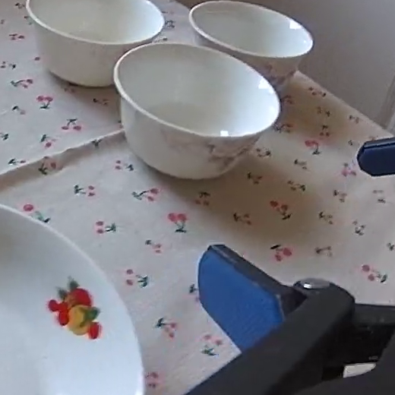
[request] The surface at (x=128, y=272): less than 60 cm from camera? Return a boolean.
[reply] true
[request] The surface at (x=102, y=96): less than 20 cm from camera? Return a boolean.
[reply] false
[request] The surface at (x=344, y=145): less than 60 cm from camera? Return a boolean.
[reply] true
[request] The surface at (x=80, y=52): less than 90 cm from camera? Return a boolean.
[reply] true
